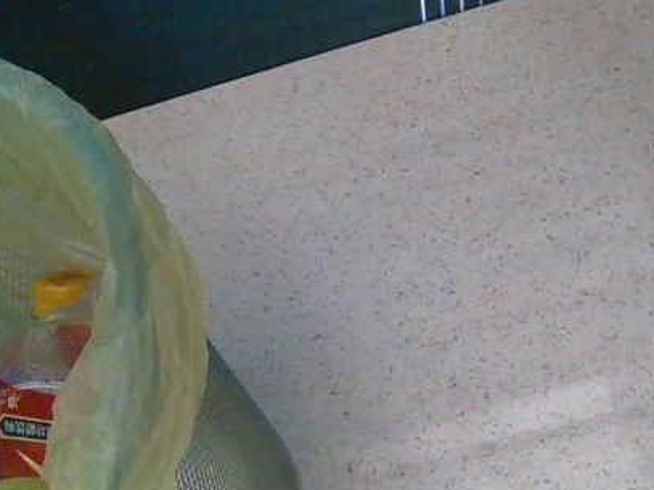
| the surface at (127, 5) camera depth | 20.9 inches |
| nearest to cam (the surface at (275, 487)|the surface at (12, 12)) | the surface at (275, 487) |
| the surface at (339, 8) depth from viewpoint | 22.4 inches |
